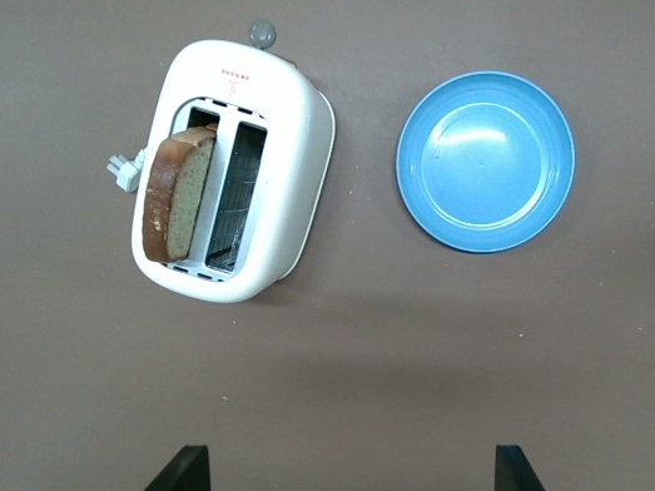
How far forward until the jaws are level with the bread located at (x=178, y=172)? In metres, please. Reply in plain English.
Projected onto the approach axis, the distance from the fingertips to the bread located at (x=178, y=172) comes to 0.197 metres.
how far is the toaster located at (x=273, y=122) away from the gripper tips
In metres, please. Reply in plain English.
The distance separating the toaster located at (x=273, y=122) from the fingertips is 0.314 metres.
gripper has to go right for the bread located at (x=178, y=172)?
no
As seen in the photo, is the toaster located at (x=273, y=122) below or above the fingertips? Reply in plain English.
The toaster located at (x=273, y=122) appears above the fingertips in the photo.
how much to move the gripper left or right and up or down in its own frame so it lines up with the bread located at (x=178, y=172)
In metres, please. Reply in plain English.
The in-plane displacement from the gripper axis to the bread located at (x=178, y=172) amounts to 0.140 metres to the left and 0.118 metres up.
